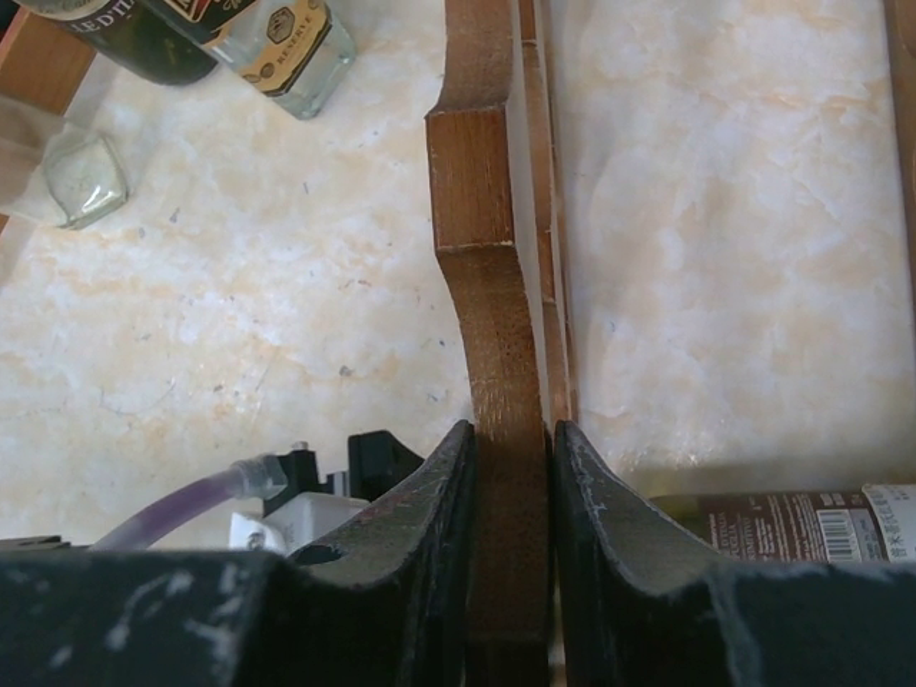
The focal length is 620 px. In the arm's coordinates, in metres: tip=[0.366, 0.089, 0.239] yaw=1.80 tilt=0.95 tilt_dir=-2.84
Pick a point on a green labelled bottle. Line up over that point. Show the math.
Green labelled bottle: at (171, 53)
Going straight down, the gripper lands at: (519, 433)
Error right in the image ≈ -0.234 m
Error up in the image ≈ 0.212 m
Image right, in the arm's axes = (cos(yaw), sin(yaw)) = (cos(1.80), sin(1.80)) = (-0.227, 0.974)
Image up, in the arm's axes = (-sin(yaw), cos(yaw)) = (-0.974, -0.227)
Move = error right * image right + error up * image up = -0.234 * (-0.227, 0.974) + 0.212 * (-0.974, -0.227) = (-0.153, -0.276) m
Goal = tip + move = (0.366, 0.089) + (-0.153, -0.276) = (0.213, -0.187) m
Distance to move = sqrt((-0.153)^2 + (-0.276)^2) = 0.316 m
Already lined up (within 0.02 m)? 0.316 >= 0.02, so no
